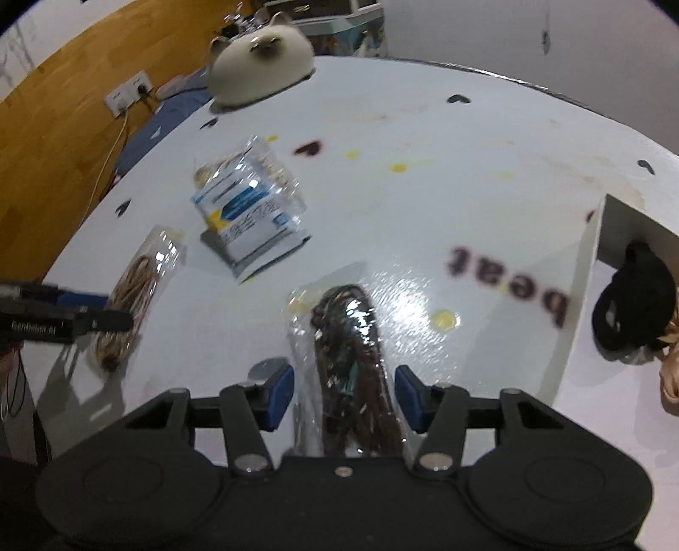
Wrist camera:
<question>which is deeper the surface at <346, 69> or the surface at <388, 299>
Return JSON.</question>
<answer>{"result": "surface at <346, 69>"}</answer>
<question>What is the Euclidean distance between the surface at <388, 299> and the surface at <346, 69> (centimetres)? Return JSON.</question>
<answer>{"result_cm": 41.7}</answer>
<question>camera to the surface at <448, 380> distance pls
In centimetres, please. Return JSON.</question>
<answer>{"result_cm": 17.3}</answer>
